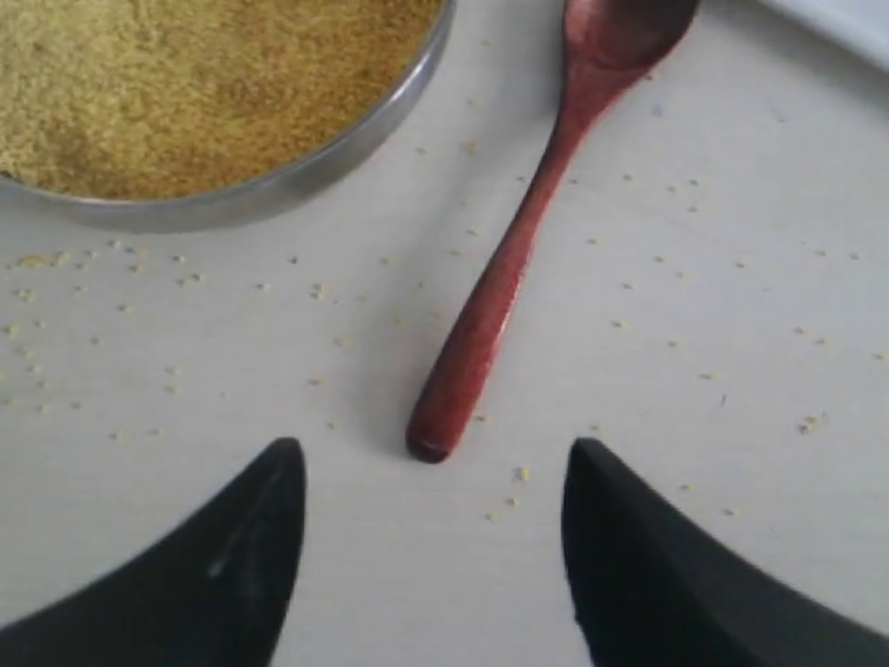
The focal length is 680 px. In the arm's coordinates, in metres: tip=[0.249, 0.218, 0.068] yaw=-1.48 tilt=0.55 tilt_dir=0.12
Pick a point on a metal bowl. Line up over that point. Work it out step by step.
Metal bowl: at (267, 195)
Where the gripper would land: (437, 468)
Error right in the image ≈ -0.038 m
Error up in the image ≈ 0.058 m
Image right, in the arm's axes = (cos(yaw), sin(yaw)) = (cos(-1.48), sin(-1.48)) = (0.091, -0.996)
Image up, in the arm's axes = (-sin(yaw), cos(yaw)) = (0.996, 0.091)
Move = error right * image right + error up * image up = -0.038 * (0.091, -0.996) + 0.058 * (0.996, 0.091) = (0.054, 0.043) m
Target = tip + move = (0.249, 0.218) + (0.054, 0.043) = (0.303, 0.261) m
Distance to move = sqrt(0.054^2 + 0.043^2) = 0.069 m
Lined up to begin with (within 0.02 m)? 0.069 >= 0.02, so no
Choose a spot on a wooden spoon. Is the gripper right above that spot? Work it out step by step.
Wooden spoon: at (616, 38)
Where the gripper would land: (437, 468)
Error right in the image ≈ 0.055 m
Error up in the image ≈ 0.137 m
Image right, in the arm's axes = (cos(yaw), sin(yaw)) = (cos(-1.48), sin(-1.48)) = (0.091, -0.996)
Image up, in the arm's axes = (-sin(yaw), cos(yaw)) = (0.996, 0.091)
Move = error right * image right + error up * image up = 0.055 * (0.091, -0.996) + 0.137 * (0.996, 0.091) = (0.141, -0.042) m
Target = tip + move = (0.249, 0.218) + (0.141, -0.042) = (0.390, 0.176) m
Distance to move = sqrt(0.141^2 + (-0.042)^2) = 0.147 m
Lined up (within 0.02 m)? 0.147 >= 0.02, so no
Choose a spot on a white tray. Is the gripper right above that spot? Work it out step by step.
White tray: at (856, 24)
Where the gripper would land: (437, 468)
Error right in the image ≈ 0.134 m
Error up in the image ≈ 0.143 m
Image right, in the arm's axes = (cos(yaw), sin(yaw)) = (cos(-1.48), sin(-1.48)) = (0.091, -0.996)
Image up, in the arm's axes = (-sin(yaw), cos(yaw)) = (0.996, 0.091)
Move = error right * image right + error up * image up = 0.134 * (0.091, -0.996) + 0.143 * (0.996, 0.091) = (0.155, -0.120) m
Target = tip + move = (0.249, 0.218) + (0.155, -0.120) = (0.404, 0.098) m
Distance to move = sqrt(0.155^2 + (-0.120)^2) = 0.196 m
Lined up (within 0.02 m)? 0.196 >= 0.02, so no
